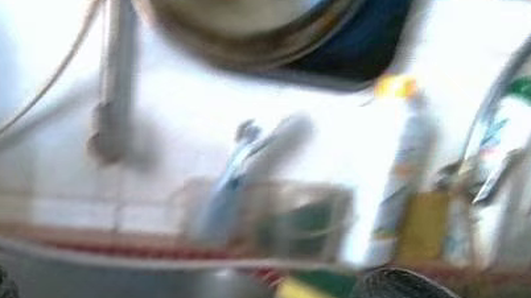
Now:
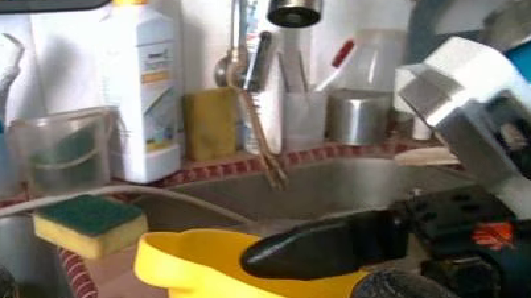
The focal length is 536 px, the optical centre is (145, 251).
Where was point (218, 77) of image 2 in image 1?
[436, 182]
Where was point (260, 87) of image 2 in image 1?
[487, 201]
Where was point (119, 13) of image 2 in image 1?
[384, 104]
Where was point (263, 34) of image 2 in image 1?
[513, 152]
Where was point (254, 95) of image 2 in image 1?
[477, 208]
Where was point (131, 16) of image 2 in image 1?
[397, 109]
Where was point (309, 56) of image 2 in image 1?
[528, 181]
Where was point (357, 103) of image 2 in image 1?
out of view
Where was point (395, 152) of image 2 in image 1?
out of view
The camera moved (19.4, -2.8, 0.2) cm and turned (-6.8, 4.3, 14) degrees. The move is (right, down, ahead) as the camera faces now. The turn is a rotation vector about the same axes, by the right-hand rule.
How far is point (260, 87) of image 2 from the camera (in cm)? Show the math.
Same point in image 1: (487, 201)
Lens distortion: small
Corrected for the turn = (487, 201) rotated by (6.8, -4.3, -14) degrees = (412, 64)
Shift in x = 412 − 260 = 152 px
Pixels from centre = 412 − 145 = 267 px
Depth = (focal length × move right − pixels from centre × move ahead) ÷ shift = (536 × 19.4 − 267 × 0.2) ÷ 152 = (10398.4 − 53.4) ÷ 152 = 10345 ÷ 152 = 68.1 cm
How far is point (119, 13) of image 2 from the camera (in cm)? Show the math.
Same point in image 1: (384, 104)
Lens distortion: small
Corrected for the turn = (384, 104) rotated by (6.8, -4.3, -14) degrees = (297, -12)
Shift in x = 297 − 119 = 178 px
Pixels from centre = 297 − 145 = 152 px
Depth = (focal length × move right − pixels from centre × move ahead) ÷ shift = (536 × 19.4 − 152 × 0.2) ÷ 178 = (10398.4 − 30.4) ÷ 178 = 10368 ÷ 178 = 58.2 cm
